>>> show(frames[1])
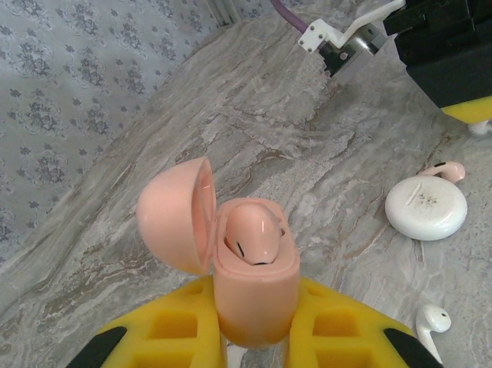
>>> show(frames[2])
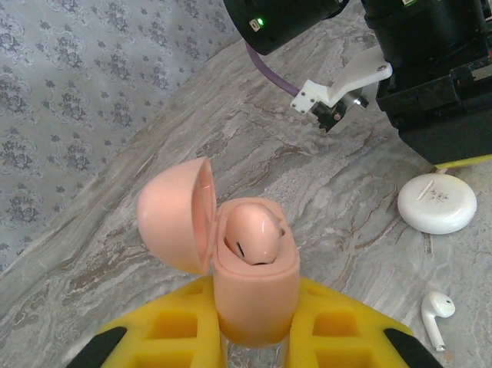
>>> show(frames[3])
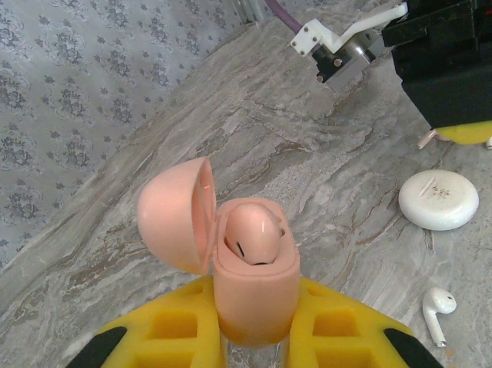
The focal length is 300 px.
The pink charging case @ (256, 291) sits 6.1 centimetres from the camera.
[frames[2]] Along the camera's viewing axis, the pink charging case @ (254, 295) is 6.2 centimetres out.
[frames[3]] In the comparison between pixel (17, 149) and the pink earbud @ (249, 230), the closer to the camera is the pink earbud @ (249, 230).
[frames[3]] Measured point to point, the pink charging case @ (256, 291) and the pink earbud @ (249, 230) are 1.3 centimetres apart.
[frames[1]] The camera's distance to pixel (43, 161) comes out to 48.6 centimetres.
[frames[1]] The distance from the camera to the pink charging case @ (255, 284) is 6.1 centimetres.
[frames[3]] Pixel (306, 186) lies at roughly 29.6 centimetres from the camera.
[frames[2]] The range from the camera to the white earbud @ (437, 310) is 17.9 centimetres.
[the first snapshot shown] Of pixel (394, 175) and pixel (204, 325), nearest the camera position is pixel (204, 325).
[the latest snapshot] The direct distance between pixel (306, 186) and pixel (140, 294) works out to 19.4 centimetres.
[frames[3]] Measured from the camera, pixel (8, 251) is 46.5 centimetres away.
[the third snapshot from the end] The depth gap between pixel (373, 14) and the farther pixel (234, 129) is 18.0 centimetres.
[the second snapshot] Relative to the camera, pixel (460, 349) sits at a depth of 16.8 centimetres.
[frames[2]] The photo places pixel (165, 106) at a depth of 59.6 centimetres.
